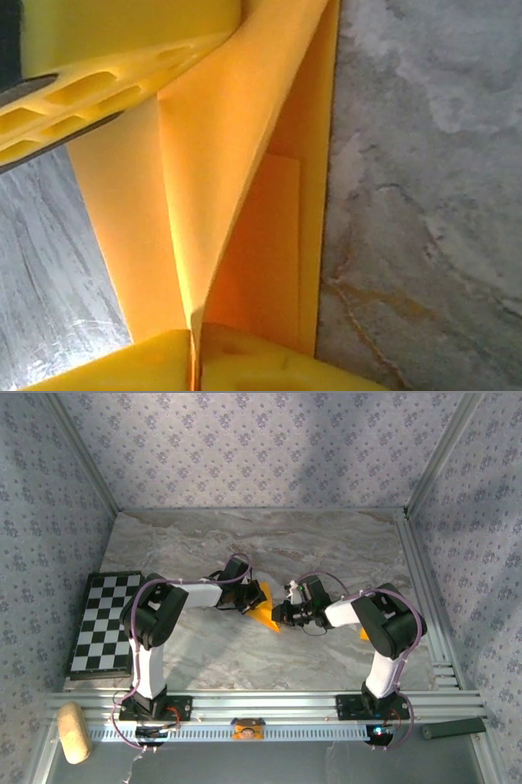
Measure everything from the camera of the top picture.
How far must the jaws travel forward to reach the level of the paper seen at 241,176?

0.3 inches

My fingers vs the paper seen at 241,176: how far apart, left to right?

0.3 inches to the right

